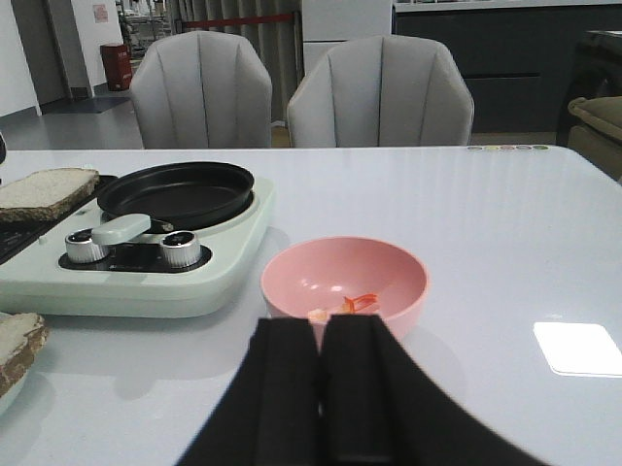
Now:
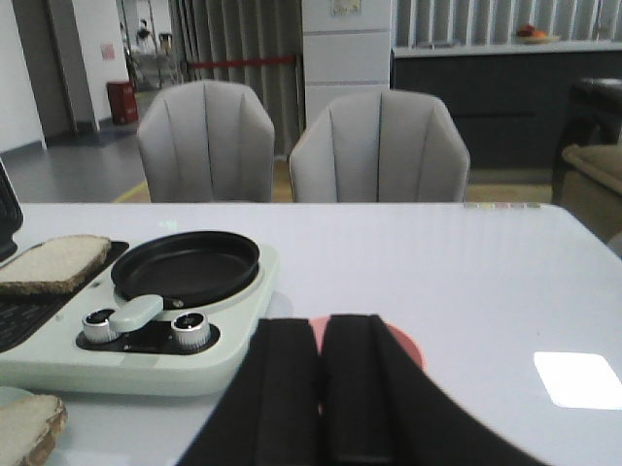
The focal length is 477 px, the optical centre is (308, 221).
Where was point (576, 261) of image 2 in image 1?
[586, 195]
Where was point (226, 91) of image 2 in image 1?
[222, 42]
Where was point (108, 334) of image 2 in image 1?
[92, 253]
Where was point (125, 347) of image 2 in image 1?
[111, 266]
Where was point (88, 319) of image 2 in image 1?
[72, 238]
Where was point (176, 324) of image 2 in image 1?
[164, 242]
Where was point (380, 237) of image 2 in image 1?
[381, 176]
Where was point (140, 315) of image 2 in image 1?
[125, 228]
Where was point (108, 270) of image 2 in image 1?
[95, 199]
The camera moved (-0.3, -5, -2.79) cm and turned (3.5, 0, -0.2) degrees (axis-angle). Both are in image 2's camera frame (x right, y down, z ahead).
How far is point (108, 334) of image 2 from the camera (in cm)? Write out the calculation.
Same point in image 1: (92, 253)
Lens distortion: small
With the camera's turn undone = (92, 253) rotated by (-3.5, 0, 0.2) degrees = (91, 282)
Shift in y = 282 - 334 = -52 px
Pixels from centre = 282 - 221 = 61 px
Depth = (focal length * move down - pixels from centre * move ahead) / shift = (477 * (-5) - 61 * (-2.79)) / (-52) = (-2385 - (-170.19)) / (-52) = -2214.81 / (-52) = 42.6 cm
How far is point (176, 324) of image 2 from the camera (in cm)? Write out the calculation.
Same point in image 1: (164, 242)
Lens distortion: small
With the camera's turn undone = (164, 242) rotated by (-3.5, 0, 0.2) degrees = (163, 271)
Shift in y = 271 - 324 = -53 px
Pixels from centre = 271 - 221 = 50 px
Depth = (focal length * move down - pixels from centre * move ahead) / shift = (477 * (-5) - 50 * (-2.79)) / (-53) = (-2385 - (-139.5)) / (-53) = -2245.5 / (-53) = 42.4 cm
